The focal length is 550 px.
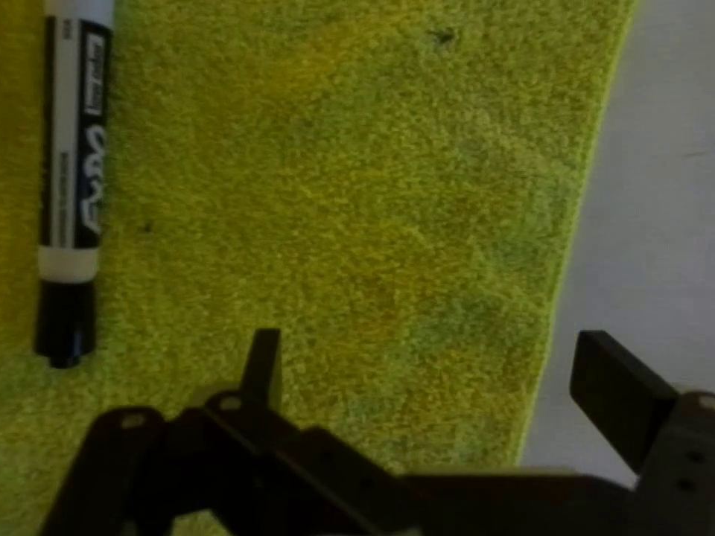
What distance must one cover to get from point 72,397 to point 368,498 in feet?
0.459

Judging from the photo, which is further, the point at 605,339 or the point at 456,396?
the point at 456,396

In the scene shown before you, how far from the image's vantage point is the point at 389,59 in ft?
0.558

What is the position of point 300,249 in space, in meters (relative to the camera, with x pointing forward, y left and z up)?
(0.177, 0.019, 0.006)

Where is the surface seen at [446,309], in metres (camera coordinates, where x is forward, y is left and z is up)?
(0.183, -0.029, -0.014)

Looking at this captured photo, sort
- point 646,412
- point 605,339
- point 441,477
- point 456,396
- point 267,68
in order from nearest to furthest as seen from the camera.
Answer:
point 441,477 < point 646,412 < point 605,339 < point 267,68 < point 456,396

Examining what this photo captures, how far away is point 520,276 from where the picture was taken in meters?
0.185

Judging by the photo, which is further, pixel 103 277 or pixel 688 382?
pixel 688 382

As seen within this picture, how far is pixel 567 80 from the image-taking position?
177 millimetres

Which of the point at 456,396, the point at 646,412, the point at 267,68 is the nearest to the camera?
the point at 646,412

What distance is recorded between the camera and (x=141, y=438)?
0.322ft

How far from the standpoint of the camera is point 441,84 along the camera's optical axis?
173 mm

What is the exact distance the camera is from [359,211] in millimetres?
177

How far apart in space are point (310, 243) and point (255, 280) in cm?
2.2

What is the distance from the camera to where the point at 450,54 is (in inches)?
6.77

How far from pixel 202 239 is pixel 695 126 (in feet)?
0.538

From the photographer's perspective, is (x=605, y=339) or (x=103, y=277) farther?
(x=103, y=277)

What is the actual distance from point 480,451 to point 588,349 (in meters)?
0.065

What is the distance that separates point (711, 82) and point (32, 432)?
0.252 meters

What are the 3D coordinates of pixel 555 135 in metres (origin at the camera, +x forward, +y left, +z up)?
(0.179, -0.063, 0.042)

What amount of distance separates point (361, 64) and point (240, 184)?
0.173ft

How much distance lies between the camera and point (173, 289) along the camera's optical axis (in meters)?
0.177

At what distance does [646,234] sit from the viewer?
0.189 m
